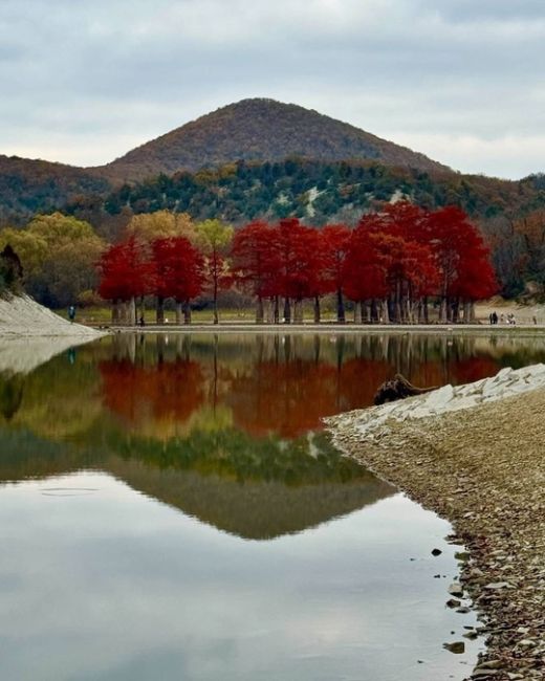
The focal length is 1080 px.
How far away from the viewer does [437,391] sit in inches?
1105

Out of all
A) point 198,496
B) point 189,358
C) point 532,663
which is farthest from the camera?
point 189,358

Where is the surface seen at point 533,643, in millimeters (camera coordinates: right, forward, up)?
(2352, 9711, -2729)

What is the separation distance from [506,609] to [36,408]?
76.2 ft

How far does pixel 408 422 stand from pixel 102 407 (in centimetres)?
1145

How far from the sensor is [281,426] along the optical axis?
94.2 feet

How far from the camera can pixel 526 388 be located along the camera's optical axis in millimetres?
26031

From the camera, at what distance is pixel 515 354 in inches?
2125

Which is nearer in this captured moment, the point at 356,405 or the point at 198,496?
the point at 198,496

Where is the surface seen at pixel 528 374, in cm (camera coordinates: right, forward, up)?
(658, 2773, -87)

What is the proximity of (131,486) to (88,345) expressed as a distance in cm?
5156

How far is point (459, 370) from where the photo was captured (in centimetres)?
4309

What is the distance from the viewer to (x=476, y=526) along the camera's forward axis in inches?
596

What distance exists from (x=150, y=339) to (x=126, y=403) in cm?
4224

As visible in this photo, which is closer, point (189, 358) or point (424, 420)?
point (424, 420)

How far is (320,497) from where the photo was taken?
735 inches

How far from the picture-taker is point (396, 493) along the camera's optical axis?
1859cm

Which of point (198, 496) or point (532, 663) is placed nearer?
point (532, 663)

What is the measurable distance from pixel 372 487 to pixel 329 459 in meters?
3.35

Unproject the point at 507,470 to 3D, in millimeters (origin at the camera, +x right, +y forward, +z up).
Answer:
(3769, 17297, -2090)

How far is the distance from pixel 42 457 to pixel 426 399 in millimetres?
10104

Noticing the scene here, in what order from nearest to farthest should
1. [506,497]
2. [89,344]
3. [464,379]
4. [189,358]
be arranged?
[506,497]
[464,379]
[189,358]
[89,344]

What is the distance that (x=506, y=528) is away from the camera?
14.3m
